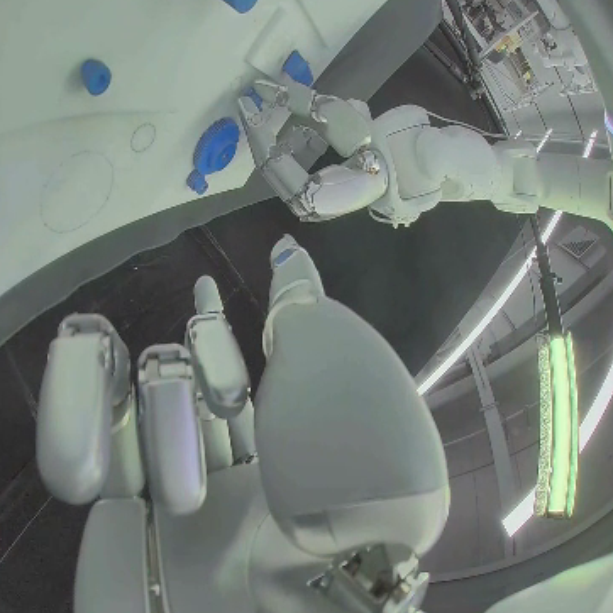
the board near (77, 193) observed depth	4.5 inches
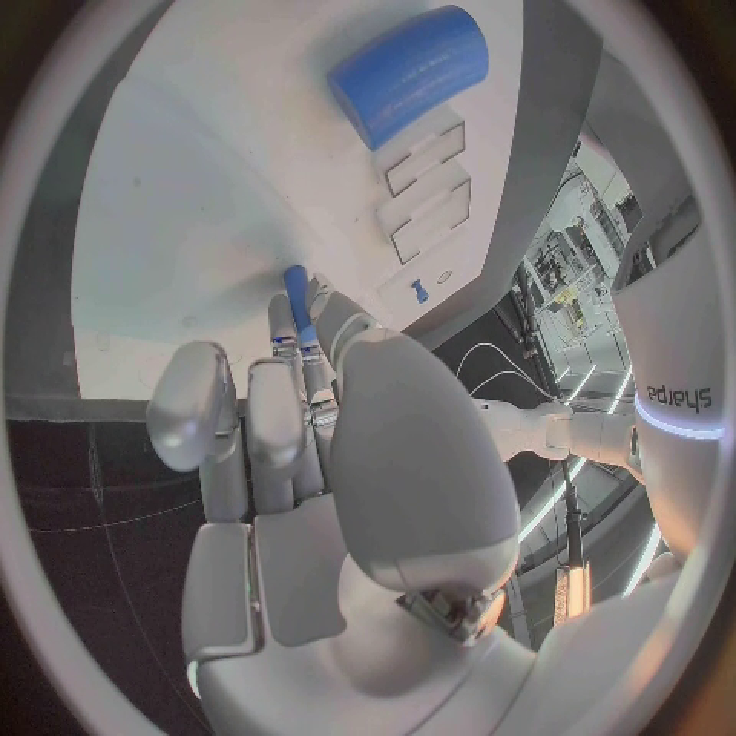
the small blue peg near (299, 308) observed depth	5.1 inches
